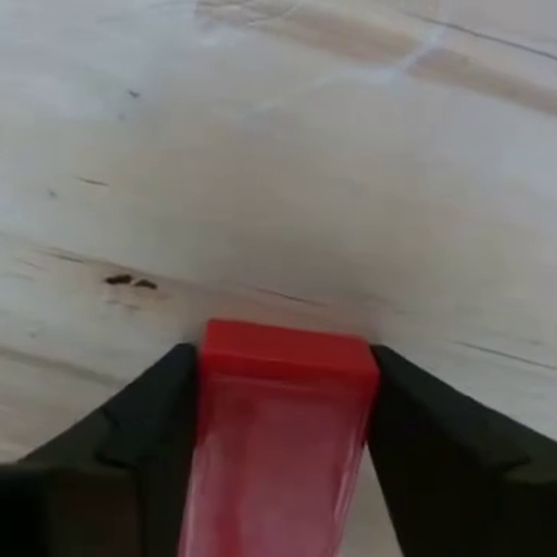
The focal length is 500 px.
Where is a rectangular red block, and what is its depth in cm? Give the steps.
Location: (288, 379)
Endpoints: (198, 438), (360, 453)
Size in pixels = √((360 - 198)² + (453 - 438)²) = 163 px
Actual size ≈ 3.1 cm
Depth = focal length · actual size / size in pixels = 500 · 3.1 / 163 = 9.5 cm
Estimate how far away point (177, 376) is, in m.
0.086
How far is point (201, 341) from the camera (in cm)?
9.2
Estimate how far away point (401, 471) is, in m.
0.083
